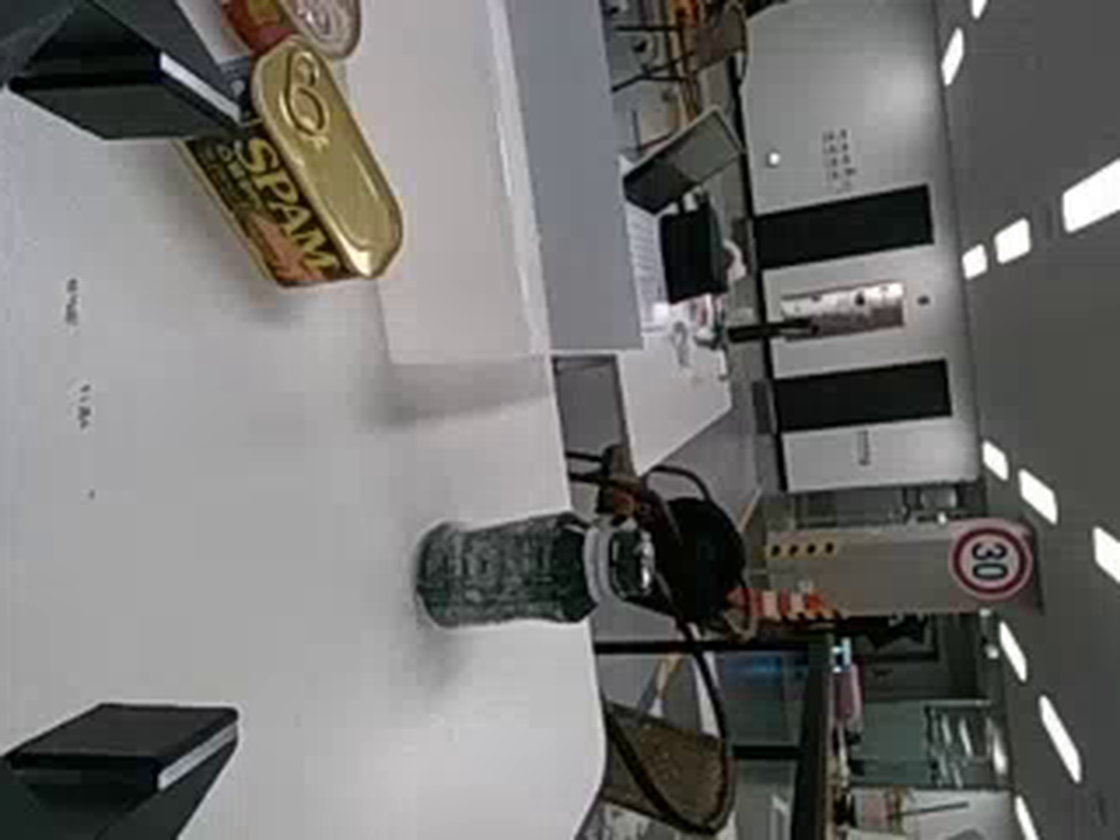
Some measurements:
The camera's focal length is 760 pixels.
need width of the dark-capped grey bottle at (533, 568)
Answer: About 5.5 centimetres, judging by the image.
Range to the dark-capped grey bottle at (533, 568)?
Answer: Roughly 42.6 centimetres from the viewpoint.
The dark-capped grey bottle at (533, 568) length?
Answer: It comes to about 13.8 centimetres.
